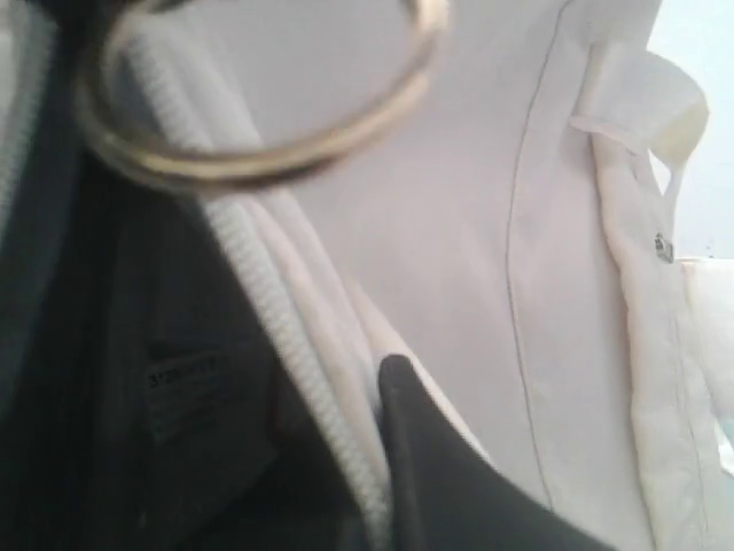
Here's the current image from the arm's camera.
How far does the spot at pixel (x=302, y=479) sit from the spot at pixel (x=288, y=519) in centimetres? The Euclidean distance from the spot at pixel (x=288, y=519) to the spot at pixel (x=302, y=479) measures 1 cm.
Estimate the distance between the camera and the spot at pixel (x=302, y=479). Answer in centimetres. Relative to the camera, the spot at pixel (x=302, y=479) sits at a depth of 7 cm.
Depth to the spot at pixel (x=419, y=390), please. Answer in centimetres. Along the camera's viewing axis, the spot at pixel (x=419, y=390) is 10 cm out.
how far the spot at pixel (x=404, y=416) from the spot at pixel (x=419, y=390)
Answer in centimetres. Measured point to point, the spot at pixel (x=404, y=416) and the spot at pixel (x=419, y=390) are 1 cm apart.
